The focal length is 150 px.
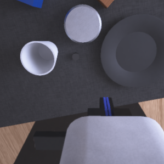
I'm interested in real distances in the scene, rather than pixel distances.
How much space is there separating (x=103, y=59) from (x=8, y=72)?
26.5cm

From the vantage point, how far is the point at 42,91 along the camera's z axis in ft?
1.42

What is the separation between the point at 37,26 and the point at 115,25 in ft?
0.63

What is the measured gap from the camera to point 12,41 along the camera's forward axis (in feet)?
1.24

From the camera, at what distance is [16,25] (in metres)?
0.36

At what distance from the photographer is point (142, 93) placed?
0.42 m

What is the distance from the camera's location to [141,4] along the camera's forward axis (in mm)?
330

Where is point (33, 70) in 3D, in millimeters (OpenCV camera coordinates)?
(-108, -26, 329)

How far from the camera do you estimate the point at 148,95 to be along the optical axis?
0.43m

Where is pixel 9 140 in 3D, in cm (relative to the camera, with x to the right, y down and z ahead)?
(-74.0, 59.7, 157.1)

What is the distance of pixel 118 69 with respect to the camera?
1.276 ft

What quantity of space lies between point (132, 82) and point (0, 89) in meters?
0.38

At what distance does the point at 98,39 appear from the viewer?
0.37 meters

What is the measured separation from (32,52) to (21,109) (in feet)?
0.66
